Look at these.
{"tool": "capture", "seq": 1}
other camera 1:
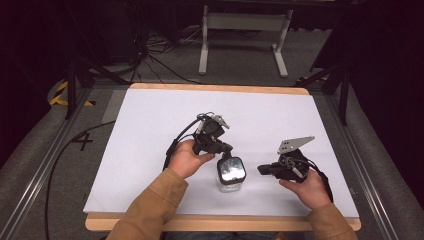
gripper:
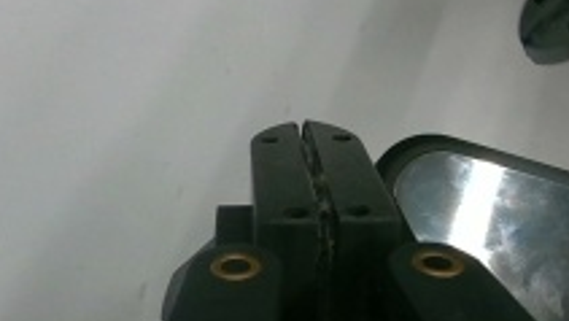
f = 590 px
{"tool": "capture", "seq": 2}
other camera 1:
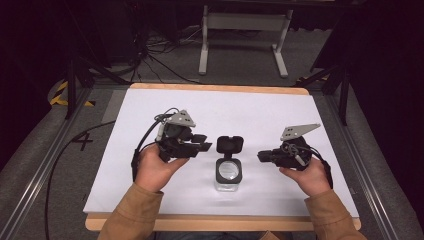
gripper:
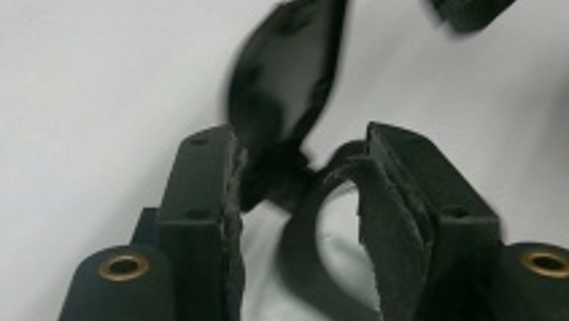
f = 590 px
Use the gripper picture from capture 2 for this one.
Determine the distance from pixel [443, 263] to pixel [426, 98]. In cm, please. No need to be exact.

about 31 centimetres

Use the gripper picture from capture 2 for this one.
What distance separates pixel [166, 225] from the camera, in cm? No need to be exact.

about 8 centimetres

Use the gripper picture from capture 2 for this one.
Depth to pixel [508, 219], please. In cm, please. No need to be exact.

about 33 centimetres

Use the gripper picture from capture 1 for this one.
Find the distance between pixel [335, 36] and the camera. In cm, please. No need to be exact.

about 25 centimetres

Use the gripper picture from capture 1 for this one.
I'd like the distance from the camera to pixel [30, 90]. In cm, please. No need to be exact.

about 20 centimetres

